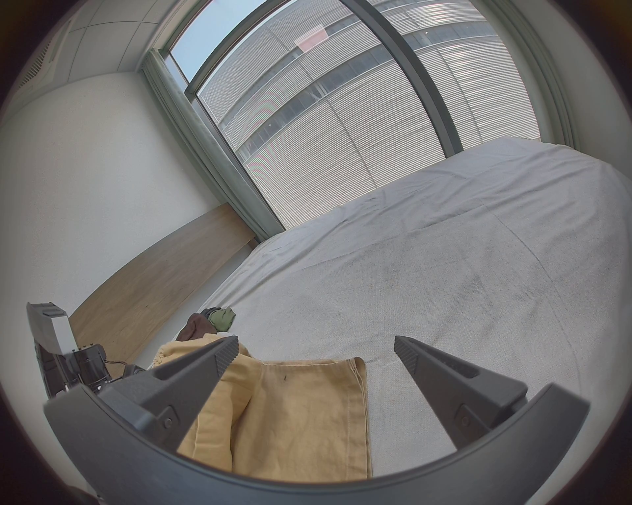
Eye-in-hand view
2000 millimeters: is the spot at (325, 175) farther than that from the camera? no
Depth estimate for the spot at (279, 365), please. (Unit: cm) 26.3 centimeters
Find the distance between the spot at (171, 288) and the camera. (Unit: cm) 80.5 centimeters
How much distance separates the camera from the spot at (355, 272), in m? 0.393 meters
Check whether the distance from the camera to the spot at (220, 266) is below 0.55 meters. no
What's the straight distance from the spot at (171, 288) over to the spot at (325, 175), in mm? 1241 millimeters
